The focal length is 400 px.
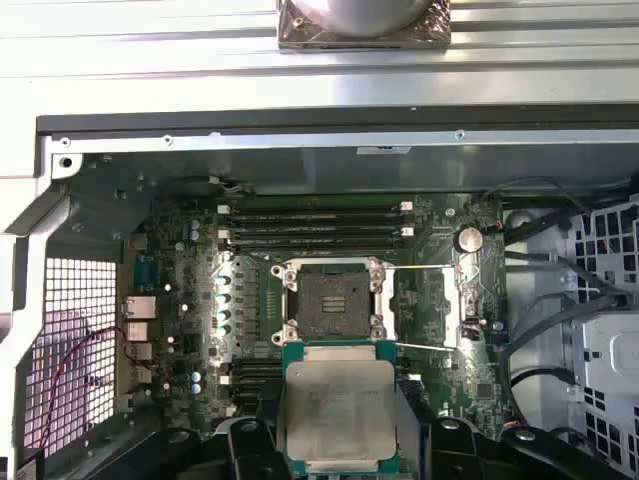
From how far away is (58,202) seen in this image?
0.203 meters

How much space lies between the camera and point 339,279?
12.84 inches

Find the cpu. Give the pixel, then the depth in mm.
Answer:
[339,401], 158 mm

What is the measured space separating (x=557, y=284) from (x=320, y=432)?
277 mm

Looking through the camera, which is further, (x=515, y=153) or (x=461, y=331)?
(x=461, y=331)

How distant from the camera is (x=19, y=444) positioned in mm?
189

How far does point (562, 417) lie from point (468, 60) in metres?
0.304

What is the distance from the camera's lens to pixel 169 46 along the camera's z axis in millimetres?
192

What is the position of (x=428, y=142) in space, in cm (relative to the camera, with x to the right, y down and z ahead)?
(5.2, -4.8, 18.5)

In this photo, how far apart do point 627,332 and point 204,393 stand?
0.994ft

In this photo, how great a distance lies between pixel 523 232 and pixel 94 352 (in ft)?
1.135

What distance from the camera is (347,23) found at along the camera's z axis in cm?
18.5

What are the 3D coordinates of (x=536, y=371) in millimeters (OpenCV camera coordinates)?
(182, 105, 325)

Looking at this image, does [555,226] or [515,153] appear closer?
[515,153]

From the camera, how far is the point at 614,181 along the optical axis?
0.996ft

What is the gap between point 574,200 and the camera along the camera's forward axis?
0.313m

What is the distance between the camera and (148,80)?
0.625 ft
